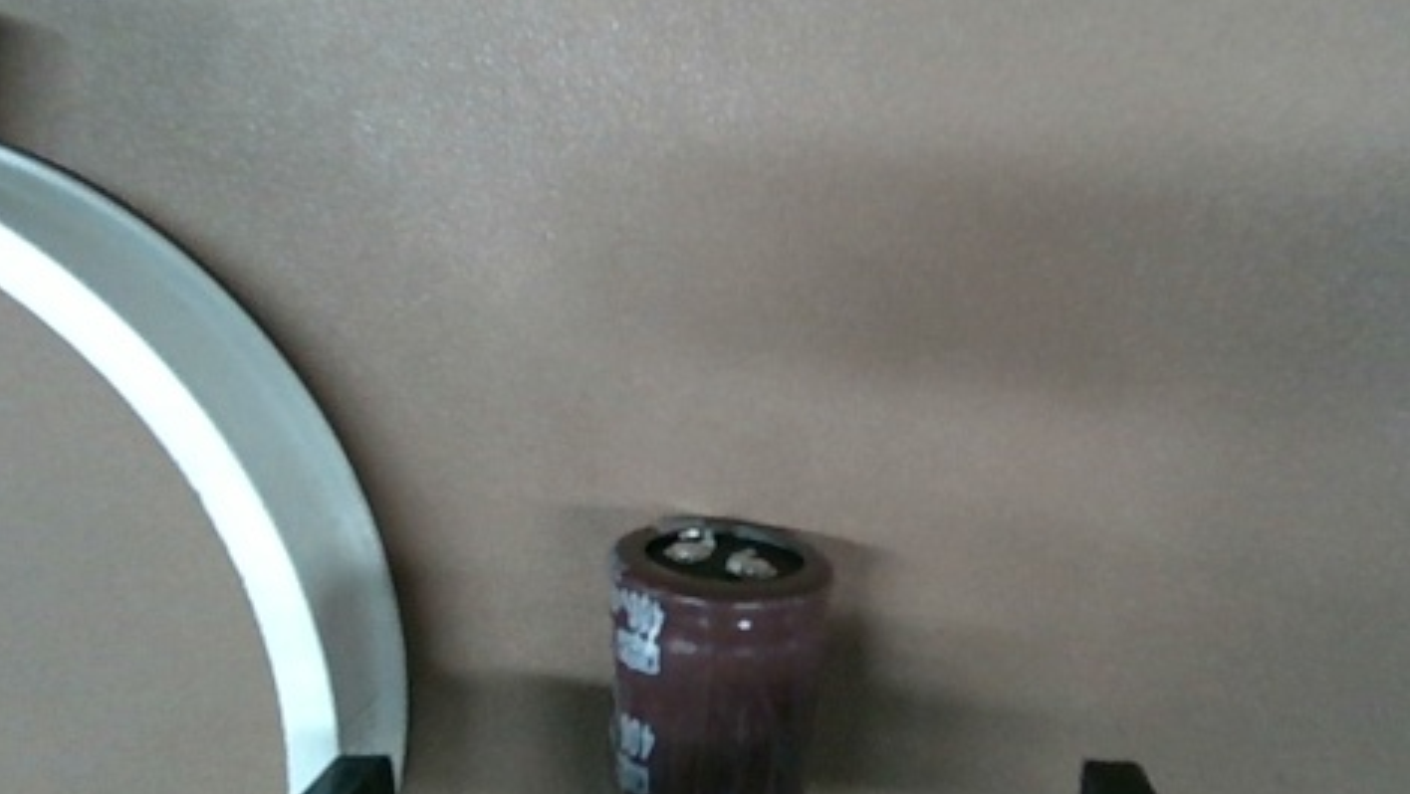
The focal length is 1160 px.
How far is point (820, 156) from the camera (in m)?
0.157
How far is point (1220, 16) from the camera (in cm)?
14.9
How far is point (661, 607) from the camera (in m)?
0.143
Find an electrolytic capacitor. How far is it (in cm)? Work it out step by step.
Location: (718, 598)
Endpoints: (609, 765), (803, 780)
Size in pixels = sqrt((803 - 609)^2 + (780 - 765)^2) = 195 px
Real size: about 2.5 cm
Distance from the camera = focal length * real size / size in pixels = 1160 * 2.5 / 195 = 14.9 cm
